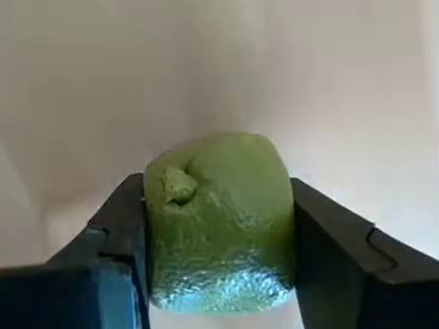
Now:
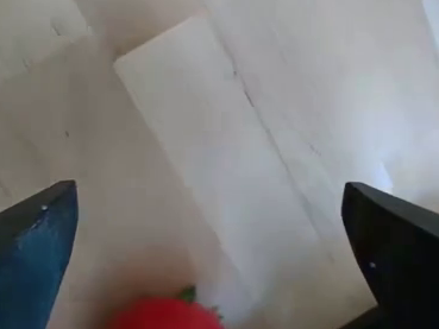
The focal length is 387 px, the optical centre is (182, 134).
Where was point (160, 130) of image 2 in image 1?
hidden
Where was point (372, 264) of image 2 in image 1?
on the gripper
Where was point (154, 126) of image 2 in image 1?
hidden
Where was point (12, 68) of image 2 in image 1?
out of view
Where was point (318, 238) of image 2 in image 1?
out of view
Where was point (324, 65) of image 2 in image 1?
hidden
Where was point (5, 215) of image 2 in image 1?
on the gripper
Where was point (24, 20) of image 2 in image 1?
out of view
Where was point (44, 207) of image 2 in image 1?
on the gripper
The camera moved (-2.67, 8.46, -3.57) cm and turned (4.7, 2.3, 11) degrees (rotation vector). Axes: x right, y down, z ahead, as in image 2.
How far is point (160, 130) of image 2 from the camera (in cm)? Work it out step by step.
Same point in image 1: hidden, so can't triangulate
Estimated depth: about 17.3 cm
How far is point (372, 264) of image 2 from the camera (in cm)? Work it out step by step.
Same point in image 1: it moves with the camera, so can't triangulate
Estimated depth: about 10.0 cm
